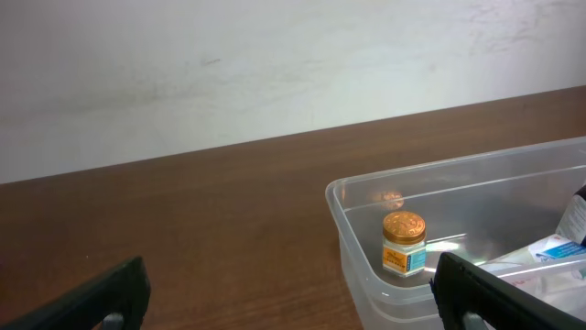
- If the gripper were to line up with the cap @ (404,224), would it shift left or right?
A: right
B: left
- A
- Tell me how far into the scene the container @ (491,197) sits, measured from the camera.
A: 12.4in
B: 18.7in
- A
- Which direction, left or right, aligns the end effector with the container @ (491,197)?
A: left
B: right
- B
